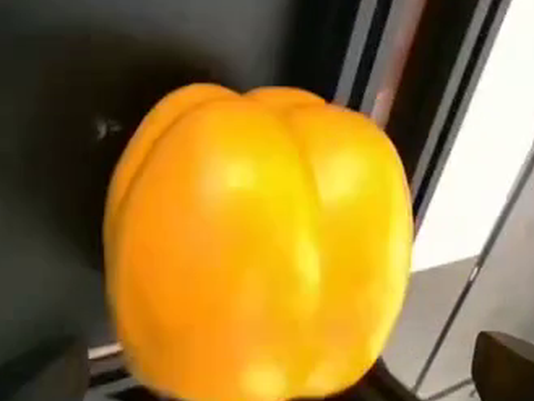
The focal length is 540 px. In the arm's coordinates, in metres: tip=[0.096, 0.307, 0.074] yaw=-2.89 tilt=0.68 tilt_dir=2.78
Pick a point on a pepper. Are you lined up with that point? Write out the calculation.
Pepper: pixel (255, 249)
Where the gripper would land, going straight down: (262, 322)
Gap right in the image ≈ 0.003 m
Gap up in the image ≈ 0.015 m
Image right, in the arm's axes = (cos(yaw), sin(yaw)) = (cos(-2.89), sin(-2.89)) = (-0.969, -0.249)
Image up, in the arm's axes = (-sin(yaw), cos(yaw)) = (0.249, -0.969)
Move = gap right · image right + gap up · image up = 0.003 · (-0.969, -0.249) + 0.015 · (0.249, -0.969) = (0.001, -0.015) m
Goal = tip + move = (0.096, 0.307) + (0.001, -0.015) = (0.097, 0.292) m
Length of the move = √(0.001² + (-0.015)²) = 0.015 m
Lined up (within 0.02 m)? 0.015 < 0.02, so yes
